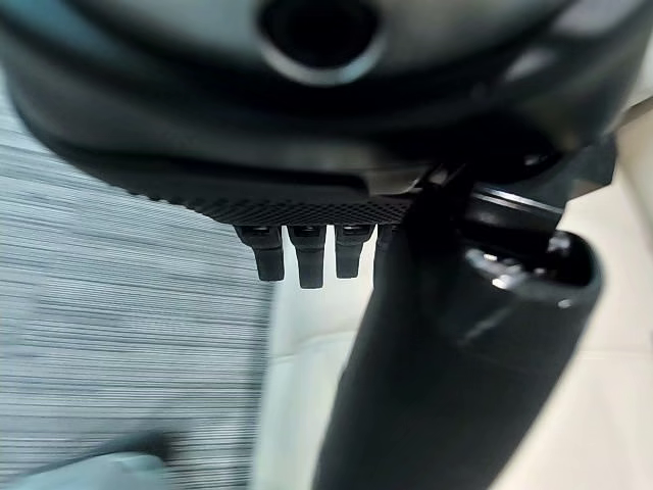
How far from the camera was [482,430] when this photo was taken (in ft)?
0.23

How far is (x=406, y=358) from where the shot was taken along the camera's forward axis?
2.74 inches

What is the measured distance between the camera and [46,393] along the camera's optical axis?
0.48m

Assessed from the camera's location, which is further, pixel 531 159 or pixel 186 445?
pixel 186 445

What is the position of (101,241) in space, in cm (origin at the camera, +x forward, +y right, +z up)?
(57.0, -44.2, 2.9)

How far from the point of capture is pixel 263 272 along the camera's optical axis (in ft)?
0.47

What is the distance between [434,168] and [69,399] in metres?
0.66

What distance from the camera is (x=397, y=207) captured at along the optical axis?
81 millimetres

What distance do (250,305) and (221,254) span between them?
120 millimetres

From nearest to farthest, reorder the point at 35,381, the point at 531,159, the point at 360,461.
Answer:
the point at 531,159, the point at 360,461, the point at 35,381

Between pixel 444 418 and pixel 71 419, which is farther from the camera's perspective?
pixel 71 419

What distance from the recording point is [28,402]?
1.538 ft

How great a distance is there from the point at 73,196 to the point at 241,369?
0.45 m

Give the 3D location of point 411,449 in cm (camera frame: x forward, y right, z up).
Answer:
(7.5, 1.7, -4.7)

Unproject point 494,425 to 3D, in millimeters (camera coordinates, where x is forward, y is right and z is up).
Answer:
(68, 34, -37)

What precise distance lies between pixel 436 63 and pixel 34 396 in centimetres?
69.6

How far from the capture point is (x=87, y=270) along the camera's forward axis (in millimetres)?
549

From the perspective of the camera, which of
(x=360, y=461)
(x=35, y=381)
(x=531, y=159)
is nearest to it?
(x=531, y=159)

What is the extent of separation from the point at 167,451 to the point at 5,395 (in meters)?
0.26

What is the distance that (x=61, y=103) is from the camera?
0.161 ft

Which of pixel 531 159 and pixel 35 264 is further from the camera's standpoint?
pixel 35 264

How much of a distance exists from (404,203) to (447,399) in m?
0.05

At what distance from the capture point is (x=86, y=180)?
0.59 meters
